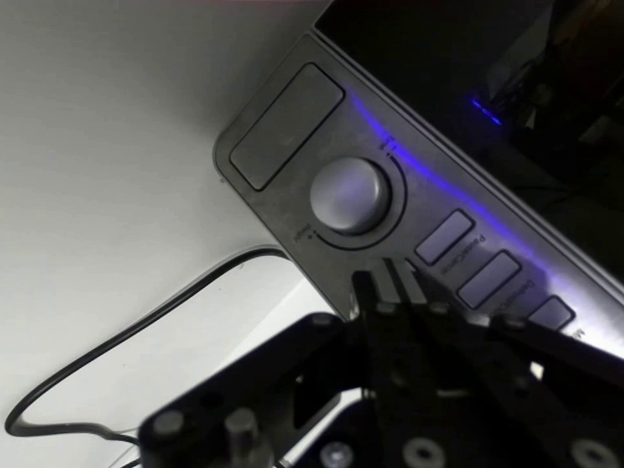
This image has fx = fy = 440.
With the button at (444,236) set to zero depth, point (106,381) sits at 20.2cm.
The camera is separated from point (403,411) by 8.1cm.
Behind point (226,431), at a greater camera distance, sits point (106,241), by 15.5cm.
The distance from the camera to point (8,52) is 14.0cm.
